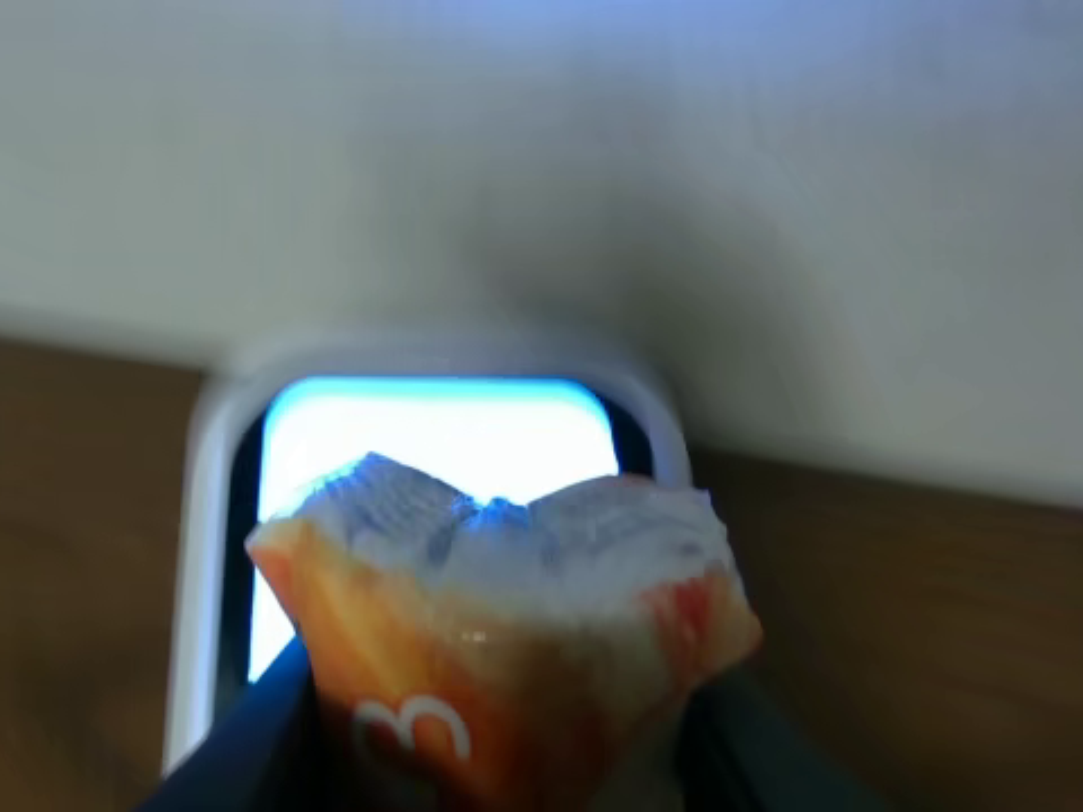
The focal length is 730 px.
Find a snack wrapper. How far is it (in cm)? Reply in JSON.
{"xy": [520, 628], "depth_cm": 6.6}
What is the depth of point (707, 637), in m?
0.070
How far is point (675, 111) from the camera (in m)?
0.138
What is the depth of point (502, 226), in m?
0.167
